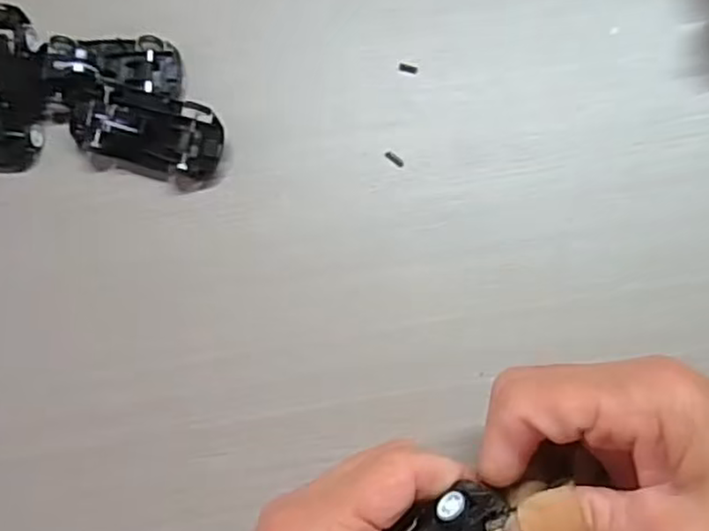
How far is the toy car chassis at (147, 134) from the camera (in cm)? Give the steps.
Edge pixels: (71, 111), (223, 156)
Actual size: about 6.5 cm
Size in pixels = sqrt((223 - 71)^2 + (156 - 111)^2) = 159 px
Focal length: about 680 px
Depth = focal length * actual size / size in pixels = 680 * 6.5 / 159 = 27.8 cm
